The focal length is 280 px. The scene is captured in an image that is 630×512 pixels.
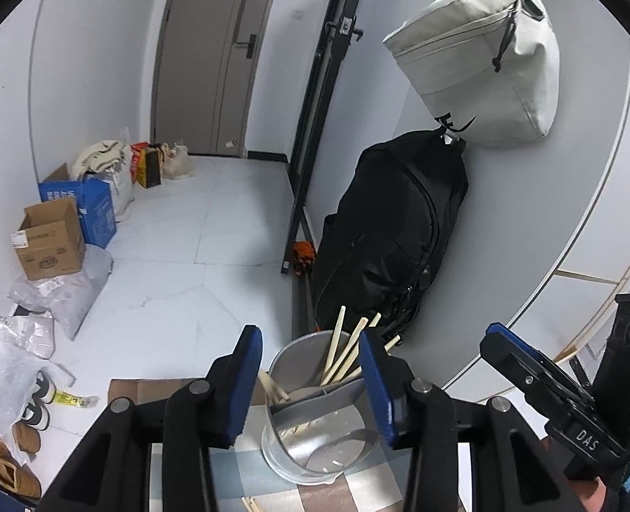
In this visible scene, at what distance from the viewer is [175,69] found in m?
1.63

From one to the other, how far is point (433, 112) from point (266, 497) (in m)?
0.52

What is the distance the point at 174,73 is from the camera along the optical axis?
164.9 cm

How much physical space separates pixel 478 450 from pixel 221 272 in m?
1.14

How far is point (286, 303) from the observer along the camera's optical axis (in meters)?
1.06

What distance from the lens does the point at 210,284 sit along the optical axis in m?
1.05

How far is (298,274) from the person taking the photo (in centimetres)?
115.8

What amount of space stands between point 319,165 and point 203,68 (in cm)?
143.8

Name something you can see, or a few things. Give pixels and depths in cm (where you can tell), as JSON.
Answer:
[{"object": "checked tablecloth", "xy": [354, 508]}, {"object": "shiny round metal utensil holder", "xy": [310, 445]}, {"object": "black backpack", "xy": [390, 240], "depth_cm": 41.0}, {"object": "grey canvas bag", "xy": [484, 61], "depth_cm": 19.7}]

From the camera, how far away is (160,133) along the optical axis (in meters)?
1.95

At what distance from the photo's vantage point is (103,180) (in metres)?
0.97

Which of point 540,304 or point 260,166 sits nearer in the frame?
point 540,304

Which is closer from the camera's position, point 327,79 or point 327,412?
point 327,412

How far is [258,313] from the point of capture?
3.249ft

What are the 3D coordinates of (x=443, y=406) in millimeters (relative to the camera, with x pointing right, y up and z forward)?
(39, -45, 67)

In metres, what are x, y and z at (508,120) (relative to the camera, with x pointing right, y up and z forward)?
(0.241, 0.171, 0.249)

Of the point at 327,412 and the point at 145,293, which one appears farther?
the point at 145,293

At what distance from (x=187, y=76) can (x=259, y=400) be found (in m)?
2.34
